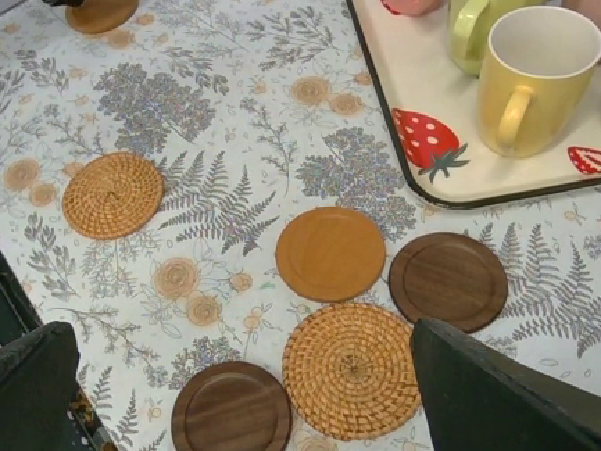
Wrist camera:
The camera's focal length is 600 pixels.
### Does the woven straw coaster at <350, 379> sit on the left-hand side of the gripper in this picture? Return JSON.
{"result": false}

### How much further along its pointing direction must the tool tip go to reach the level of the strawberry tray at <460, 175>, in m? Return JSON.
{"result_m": 0.306}

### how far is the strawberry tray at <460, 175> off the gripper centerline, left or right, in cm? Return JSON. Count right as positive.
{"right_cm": 18.5}

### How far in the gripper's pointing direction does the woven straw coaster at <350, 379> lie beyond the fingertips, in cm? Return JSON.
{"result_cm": 13.4}

